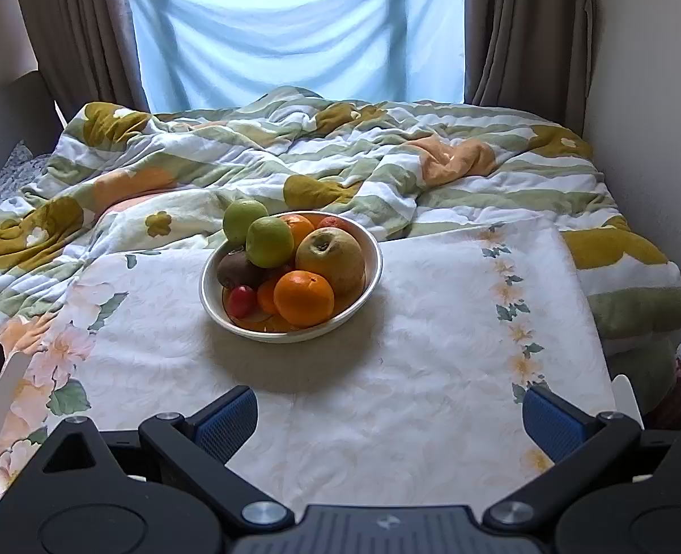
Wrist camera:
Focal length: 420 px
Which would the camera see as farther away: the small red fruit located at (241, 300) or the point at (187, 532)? the small red fruit located at (241, 300)
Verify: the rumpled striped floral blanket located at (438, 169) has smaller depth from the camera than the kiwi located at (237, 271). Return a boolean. false
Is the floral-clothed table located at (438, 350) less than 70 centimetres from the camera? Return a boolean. true
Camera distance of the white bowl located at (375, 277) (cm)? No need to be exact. 42 centimetres
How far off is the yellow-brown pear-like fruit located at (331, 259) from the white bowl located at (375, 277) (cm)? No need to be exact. 5 centimetres
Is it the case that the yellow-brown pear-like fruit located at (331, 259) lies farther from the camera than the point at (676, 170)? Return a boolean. false
